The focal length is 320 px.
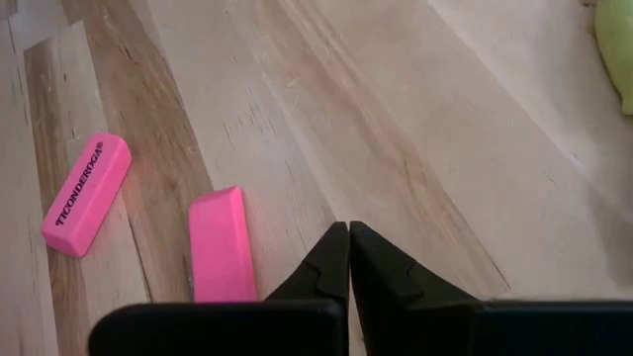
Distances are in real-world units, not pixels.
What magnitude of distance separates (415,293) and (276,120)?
11.6cm

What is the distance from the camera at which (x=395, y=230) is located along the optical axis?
12.9cm

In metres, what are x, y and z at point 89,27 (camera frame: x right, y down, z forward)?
(-0.151, -0.099, 0.206)

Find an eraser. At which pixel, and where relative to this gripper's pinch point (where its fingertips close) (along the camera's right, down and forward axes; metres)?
(87,193), offset (-0.120, -0.012, 0.039)

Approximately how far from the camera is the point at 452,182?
0.429 ft

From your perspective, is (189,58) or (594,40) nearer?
(594,40)

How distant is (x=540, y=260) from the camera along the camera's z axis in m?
0.115

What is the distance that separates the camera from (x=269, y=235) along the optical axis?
0.452 ft

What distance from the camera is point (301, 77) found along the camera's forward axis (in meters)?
0.163

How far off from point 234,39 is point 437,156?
0.128m

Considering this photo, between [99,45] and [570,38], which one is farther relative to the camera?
[99,45]

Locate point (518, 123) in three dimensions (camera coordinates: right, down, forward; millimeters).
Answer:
(82, -24, 134)

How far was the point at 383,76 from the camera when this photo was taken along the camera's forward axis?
154 mm

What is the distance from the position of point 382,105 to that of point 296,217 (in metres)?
0.065

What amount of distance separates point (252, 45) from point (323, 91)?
0.173 ft

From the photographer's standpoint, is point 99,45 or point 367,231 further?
point 99,45

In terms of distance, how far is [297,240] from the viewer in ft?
0.443

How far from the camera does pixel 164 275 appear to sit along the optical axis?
0.458 feet
